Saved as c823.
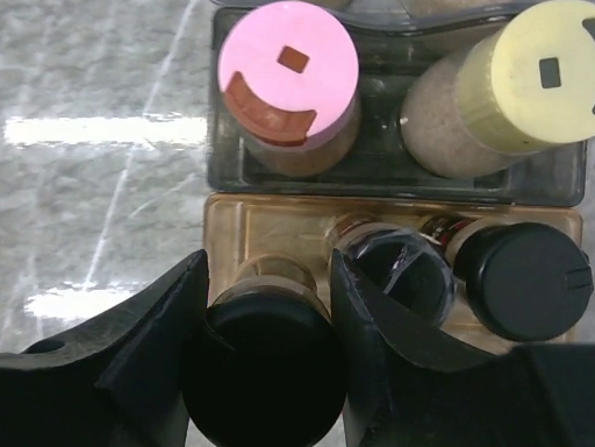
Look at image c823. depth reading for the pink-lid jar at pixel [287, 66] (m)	0.15
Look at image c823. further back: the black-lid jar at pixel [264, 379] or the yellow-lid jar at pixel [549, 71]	yellow-lid jar
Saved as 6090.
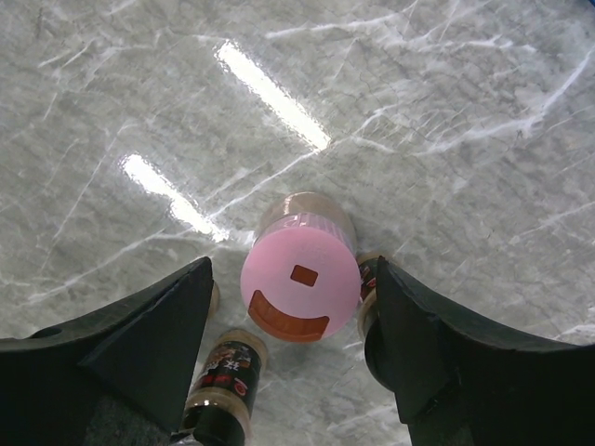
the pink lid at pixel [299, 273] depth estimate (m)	0.14
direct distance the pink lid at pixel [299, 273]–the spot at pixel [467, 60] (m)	0.18
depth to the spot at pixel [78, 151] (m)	0.24
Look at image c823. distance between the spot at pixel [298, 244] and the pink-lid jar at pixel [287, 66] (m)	0.13
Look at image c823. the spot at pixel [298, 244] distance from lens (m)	0.26
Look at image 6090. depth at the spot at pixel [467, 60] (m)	0.23
